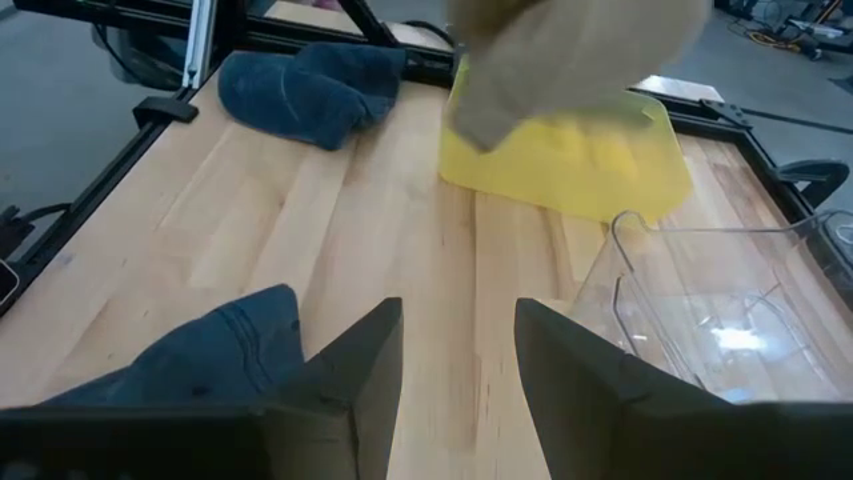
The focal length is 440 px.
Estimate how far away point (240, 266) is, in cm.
35.3
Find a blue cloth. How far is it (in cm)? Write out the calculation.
Position in the image: (312, 95)
Opposite edges: (218, 90), (395, 100)
Span in pixels = √((395 - 218)² + (100 - 90)²) = 177 px
True span ≈ 20.1 cm
Depth = focal length × true span / span in pixels = 440 × 20.1 / 177 = 50.0 cm
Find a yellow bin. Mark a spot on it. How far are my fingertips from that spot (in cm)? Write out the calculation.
Where the fingertips would meet: pixel (467, 316), depth ≈ 10.9 cm
Yellow bin: pixel (588, 164), depth ≈ 41.3 cm
Ahead = object depth - fingertip depth = 41.3 - 10.9 = 30.4 cm
Right of the fingertips ≈ 14.5 cm
Down from the fingertips ≈ -9.2 cm
Total distance = √(ahead² + right² + down²) = √(30.4² + 14.5² + (-9.2)²) = 34.9 cm
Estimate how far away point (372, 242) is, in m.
0.393
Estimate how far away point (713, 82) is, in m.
2.849
